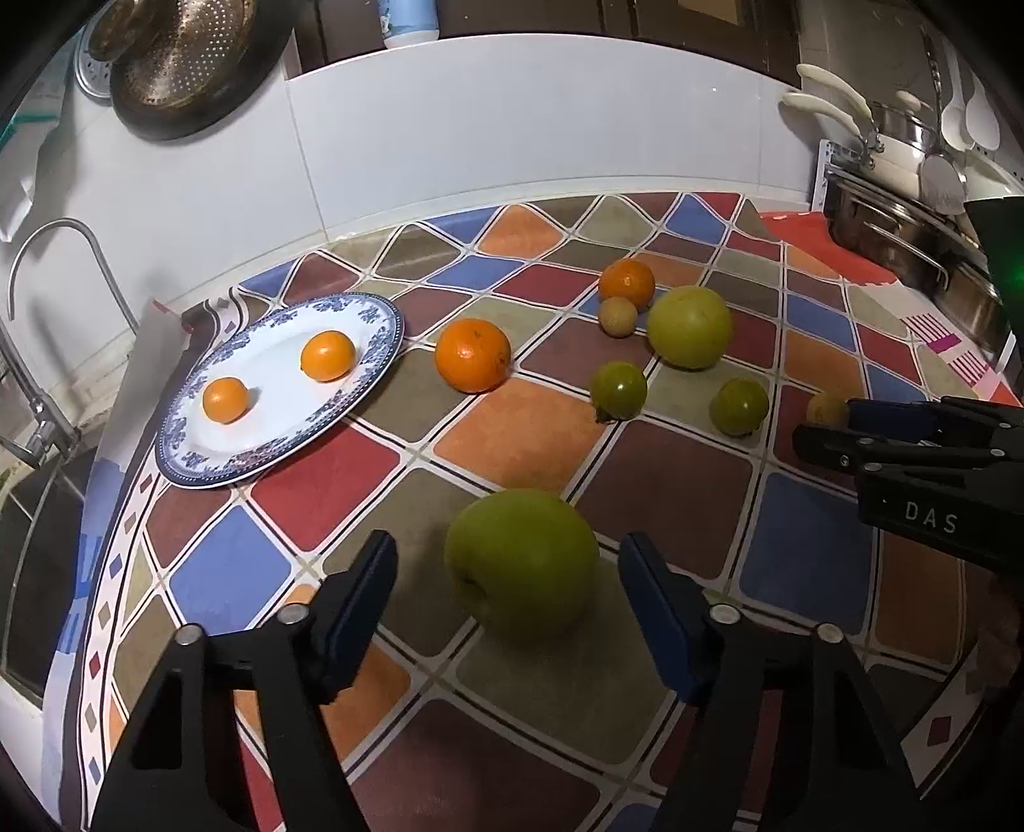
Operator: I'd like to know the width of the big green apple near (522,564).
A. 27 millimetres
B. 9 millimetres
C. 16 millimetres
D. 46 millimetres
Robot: D. 46 millimetres
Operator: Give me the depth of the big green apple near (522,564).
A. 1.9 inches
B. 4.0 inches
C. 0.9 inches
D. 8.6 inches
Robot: B. 4.0 inches
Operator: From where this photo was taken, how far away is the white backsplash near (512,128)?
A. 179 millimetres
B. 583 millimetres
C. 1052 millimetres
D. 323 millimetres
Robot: D. 323 millimetres
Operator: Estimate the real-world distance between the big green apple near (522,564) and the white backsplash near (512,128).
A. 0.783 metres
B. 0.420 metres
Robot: B. 0.420 metres
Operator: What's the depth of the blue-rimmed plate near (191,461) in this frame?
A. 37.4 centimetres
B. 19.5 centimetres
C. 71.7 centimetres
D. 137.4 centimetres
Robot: B. 19.5 centimetres
